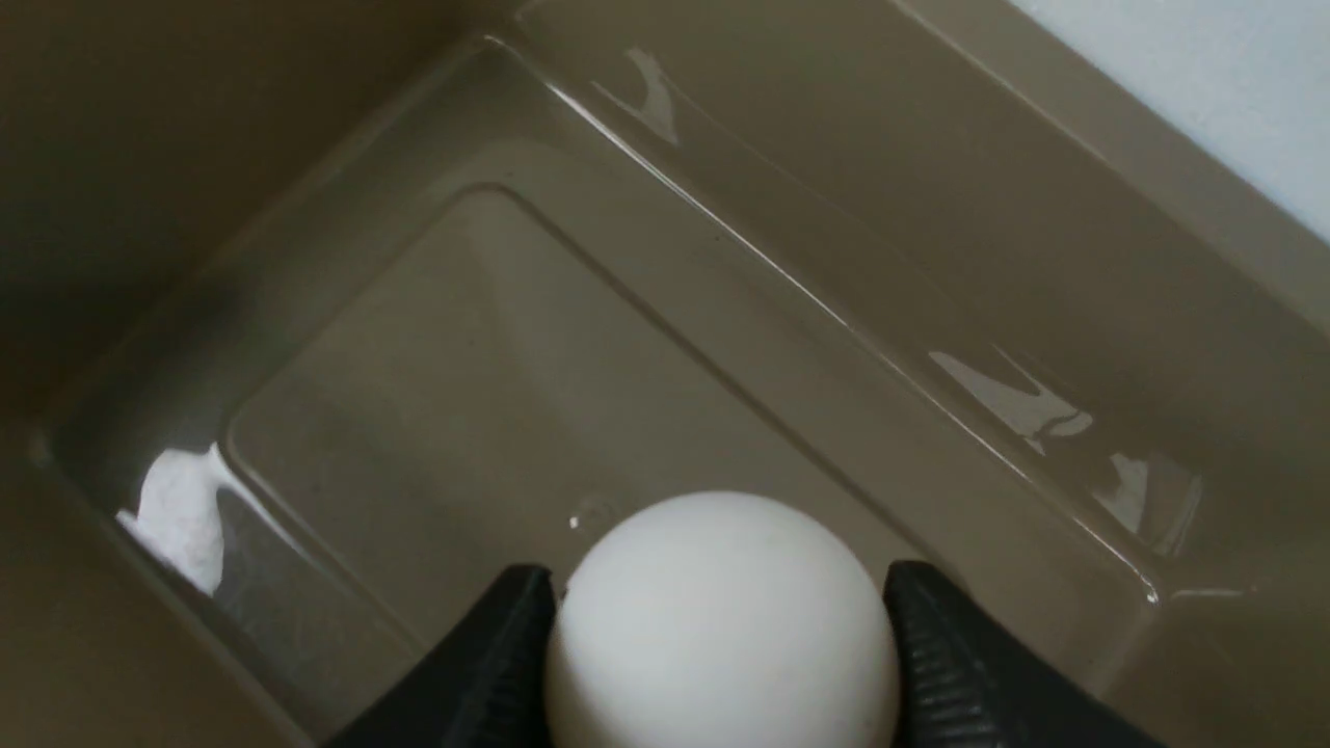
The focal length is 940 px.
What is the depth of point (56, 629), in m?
0.189
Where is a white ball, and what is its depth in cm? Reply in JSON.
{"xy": [722, 650], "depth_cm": 8.9}
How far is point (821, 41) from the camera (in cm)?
20.1
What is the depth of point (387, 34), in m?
0.253
